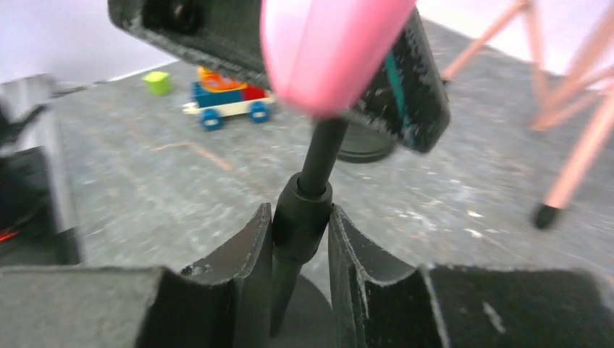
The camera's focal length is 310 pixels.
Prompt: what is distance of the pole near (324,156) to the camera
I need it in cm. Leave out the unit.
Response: 11.1

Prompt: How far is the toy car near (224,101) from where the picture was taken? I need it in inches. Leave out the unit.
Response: 16.1

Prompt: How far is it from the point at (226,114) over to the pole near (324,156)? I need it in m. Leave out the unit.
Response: 0.339

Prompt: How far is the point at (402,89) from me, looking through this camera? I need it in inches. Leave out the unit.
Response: 3.2

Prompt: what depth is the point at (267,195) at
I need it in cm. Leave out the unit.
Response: 34.5

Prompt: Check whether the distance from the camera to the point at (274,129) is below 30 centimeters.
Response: No.

